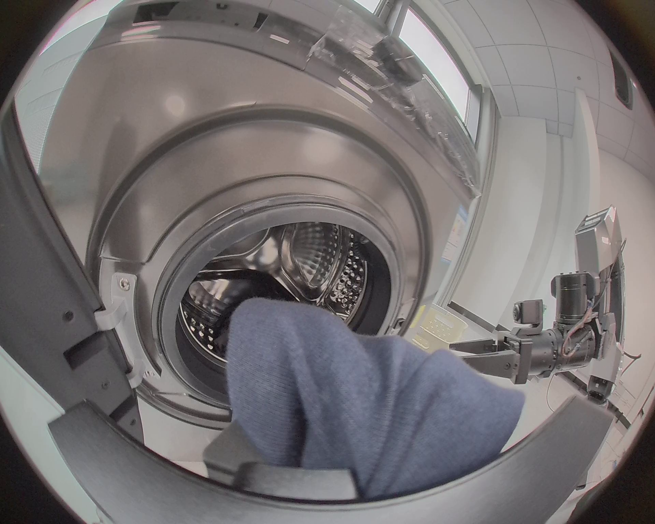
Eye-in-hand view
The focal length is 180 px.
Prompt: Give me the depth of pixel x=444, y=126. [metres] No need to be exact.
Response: 0.17

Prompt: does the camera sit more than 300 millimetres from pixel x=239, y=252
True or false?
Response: True.

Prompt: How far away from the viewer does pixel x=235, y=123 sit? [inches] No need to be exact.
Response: 4

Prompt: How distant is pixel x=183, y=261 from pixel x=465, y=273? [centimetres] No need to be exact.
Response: 264

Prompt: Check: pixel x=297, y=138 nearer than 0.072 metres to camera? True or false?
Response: False.

